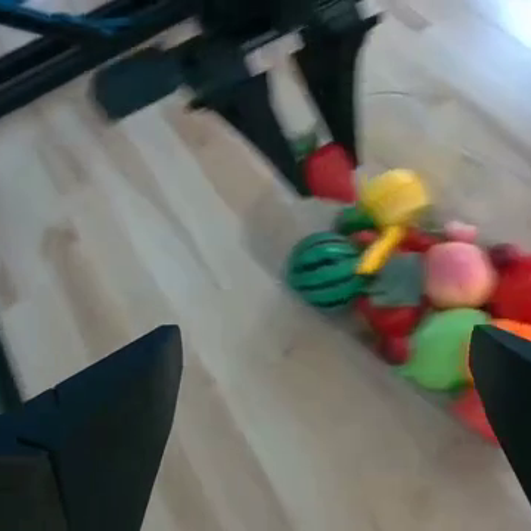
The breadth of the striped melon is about 0.059 m.
